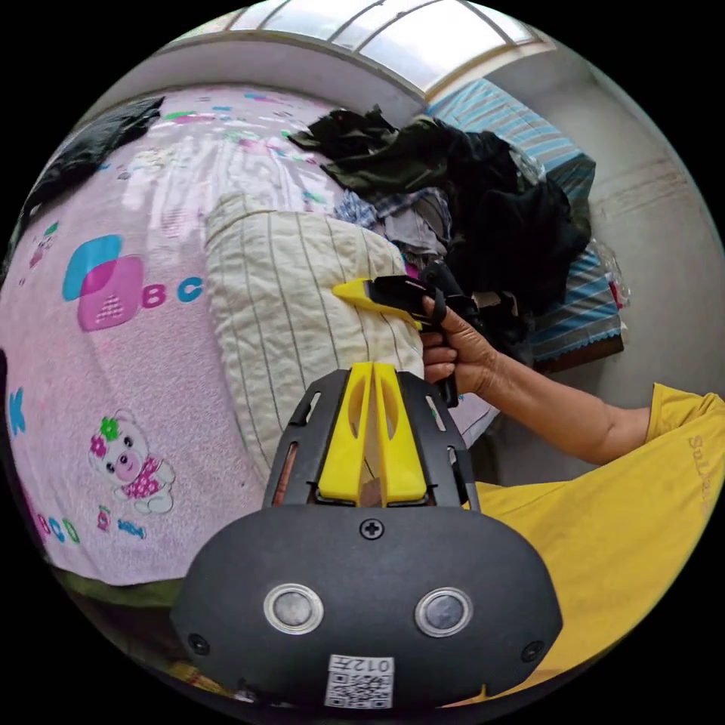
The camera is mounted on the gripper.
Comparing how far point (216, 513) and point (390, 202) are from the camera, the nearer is point (216, 513).
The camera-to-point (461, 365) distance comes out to 216 mm.
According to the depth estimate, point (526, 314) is 692 mm from the camera.
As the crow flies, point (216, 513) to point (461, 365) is 324 mm.
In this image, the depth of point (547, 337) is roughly 862 mm.
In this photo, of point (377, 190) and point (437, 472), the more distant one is point (377, 190).
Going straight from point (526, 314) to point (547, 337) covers 364 mm.
